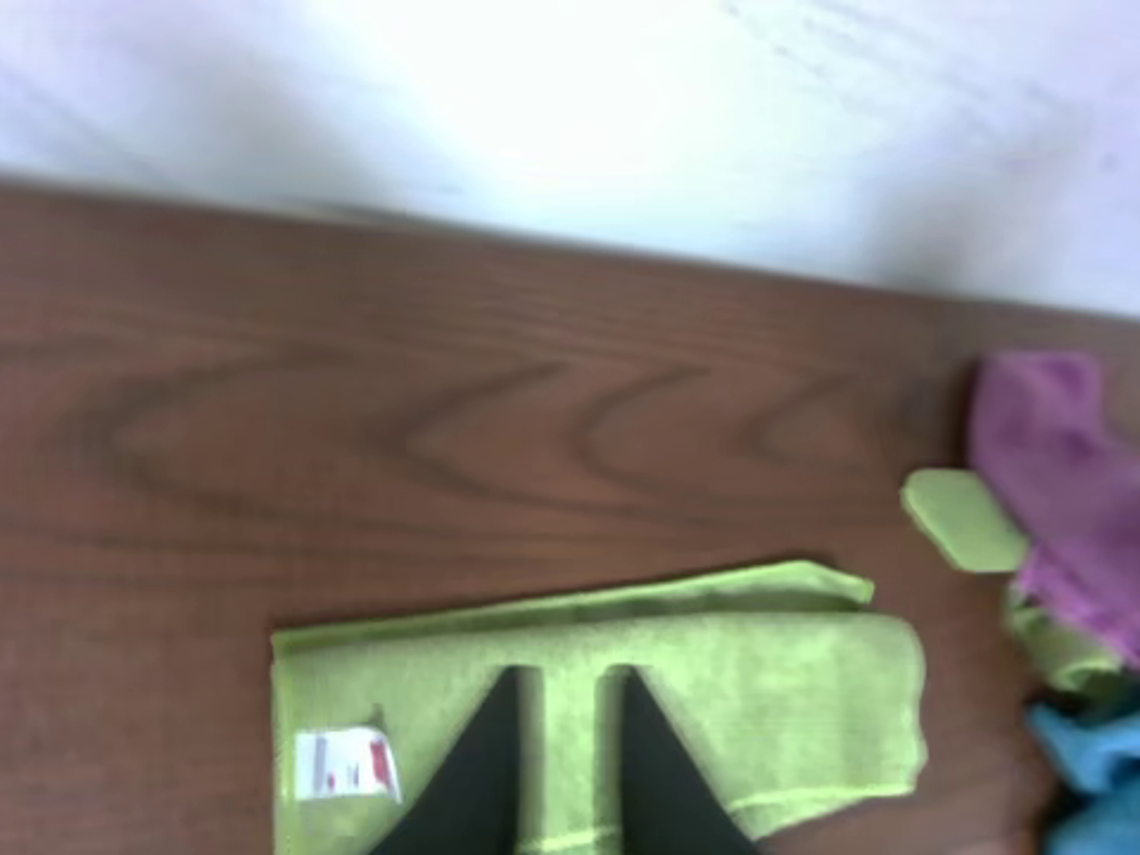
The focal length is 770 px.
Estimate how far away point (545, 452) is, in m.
0.36
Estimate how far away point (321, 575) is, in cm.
30.1
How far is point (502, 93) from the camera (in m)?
0.33
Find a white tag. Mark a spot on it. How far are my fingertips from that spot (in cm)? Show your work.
Where the fingertips would meet: at (557, 702), depth ≈ 9.5 cm
White tag: at (345, 758), depth ≈ 26.1 cm
Forward = object depth - fingertip depth = 26.1 - 9.5 = 16.6 cm
Right of the fingertips ≈ -7.4 cm
Down from the fingertips ≈ 7.8 cm
Straight-line distance = √(forward² + right² + down²) = √(16.6² + (-7.4)² + 7.8²) = 19.8 cm
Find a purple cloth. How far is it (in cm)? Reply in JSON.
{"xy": [1119, 514], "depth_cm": 43.1}
